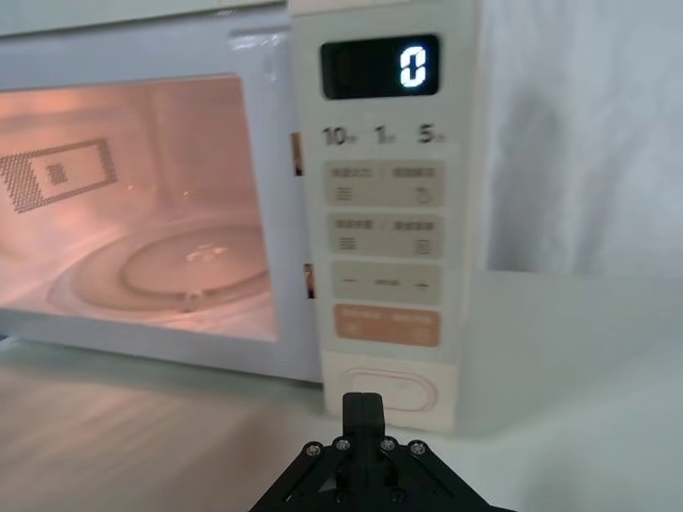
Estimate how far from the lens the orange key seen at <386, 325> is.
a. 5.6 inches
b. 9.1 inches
b. 9.1 inches
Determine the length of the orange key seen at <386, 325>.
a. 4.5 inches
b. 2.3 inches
b. 2.3 inches
